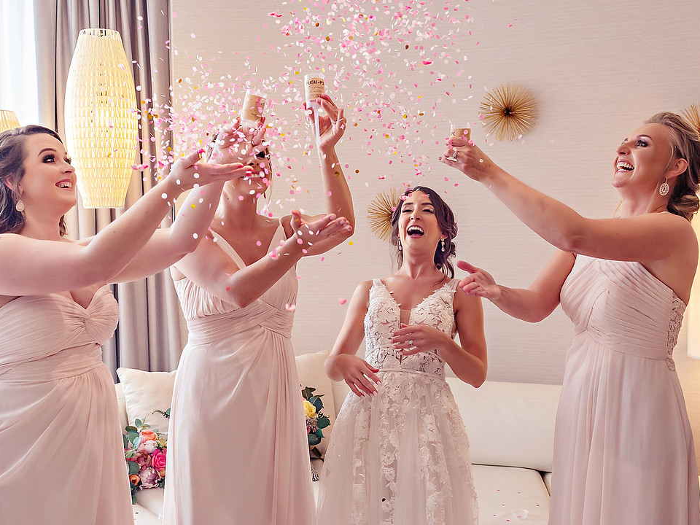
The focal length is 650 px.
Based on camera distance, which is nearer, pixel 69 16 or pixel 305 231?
pixel 305 231

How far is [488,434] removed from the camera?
313 cm

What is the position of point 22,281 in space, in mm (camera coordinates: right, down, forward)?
(-770, 44, 1516)

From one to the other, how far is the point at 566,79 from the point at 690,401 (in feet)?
5.71

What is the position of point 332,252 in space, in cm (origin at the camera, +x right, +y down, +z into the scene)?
(-10, -6, 364)

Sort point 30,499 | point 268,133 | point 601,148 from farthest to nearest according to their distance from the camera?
1. point 601,148
2. point 268,133
3. point 30,499

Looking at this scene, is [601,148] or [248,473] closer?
[248,473]

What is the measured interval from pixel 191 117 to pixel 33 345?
2.27 feet

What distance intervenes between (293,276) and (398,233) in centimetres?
68

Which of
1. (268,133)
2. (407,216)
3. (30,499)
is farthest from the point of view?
(407,216)

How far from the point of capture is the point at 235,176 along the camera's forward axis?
145 centimetres

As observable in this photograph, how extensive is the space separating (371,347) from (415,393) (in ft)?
0.84

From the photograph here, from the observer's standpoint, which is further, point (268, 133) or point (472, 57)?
point (472, 57)

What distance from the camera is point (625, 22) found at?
3.23 metres

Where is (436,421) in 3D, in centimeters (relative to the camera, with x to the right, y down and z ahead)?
(28, 52, 213)

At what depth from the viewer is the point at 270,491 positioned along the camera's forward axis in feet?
5.96

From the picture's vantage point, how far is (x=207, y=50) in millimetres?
3668

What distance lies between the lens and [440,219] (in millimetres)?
2397

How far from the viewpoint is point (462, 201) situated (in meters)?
3.47

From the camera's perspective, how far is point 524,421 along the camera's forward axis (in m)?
3.11

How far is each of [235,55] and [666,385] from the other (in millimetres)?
2827

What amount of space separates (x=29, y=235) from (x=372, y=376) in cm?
110

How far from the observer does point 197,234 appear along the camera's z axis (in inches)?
66.8
